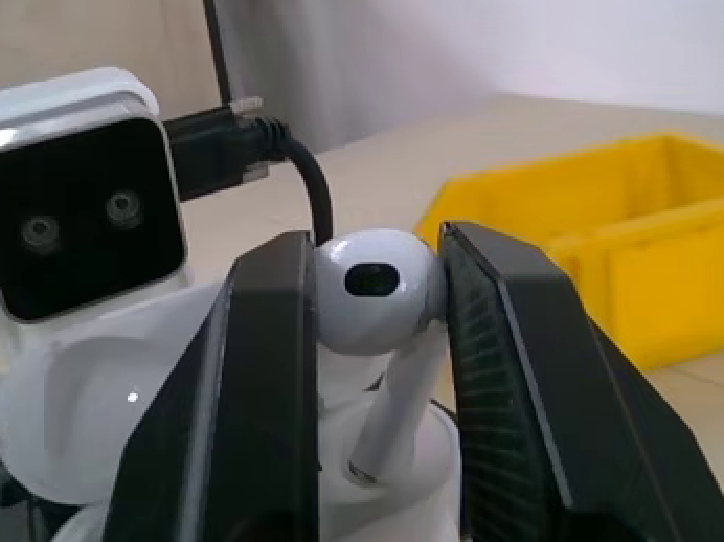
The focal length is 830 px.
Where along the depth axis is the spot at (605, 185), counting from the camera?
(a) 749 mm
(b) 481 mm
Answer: (b) 481 mm
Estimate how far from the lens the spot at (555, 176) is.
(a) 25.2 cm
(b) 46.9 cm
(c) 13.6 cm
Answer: (b) 46.9 cm
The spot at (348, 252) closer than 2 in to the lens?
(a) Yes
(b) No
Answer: (b) No
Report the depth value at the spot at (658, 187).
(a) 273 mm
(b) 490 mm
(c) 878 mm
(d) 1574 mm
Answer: (b) 490 mm
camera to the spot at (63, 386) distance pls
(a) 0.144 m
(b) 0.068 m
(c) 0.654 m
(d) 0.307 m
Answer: (a) 0.144 m
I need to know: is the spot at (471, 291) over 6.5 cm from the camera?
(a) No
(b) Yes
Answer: (b) Yes
